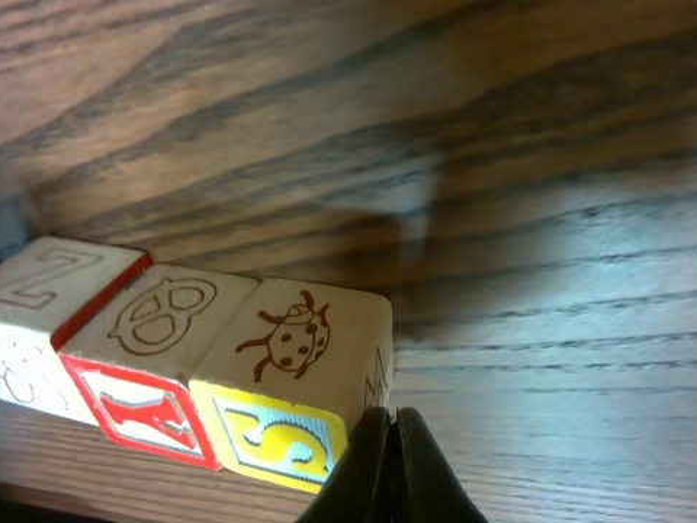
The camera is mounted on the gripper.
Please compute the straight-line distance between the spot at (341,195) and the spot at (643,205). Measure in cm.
5 cm
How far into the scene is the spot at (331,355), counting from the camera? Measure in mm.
86 mm
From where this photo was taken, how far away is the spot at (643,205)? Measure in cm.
7 cm
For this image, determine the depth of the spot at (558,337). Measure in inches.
4 in
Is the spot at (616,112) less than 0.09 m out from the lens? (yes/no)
Yes
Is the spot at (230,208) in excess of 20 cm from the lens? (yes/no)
No
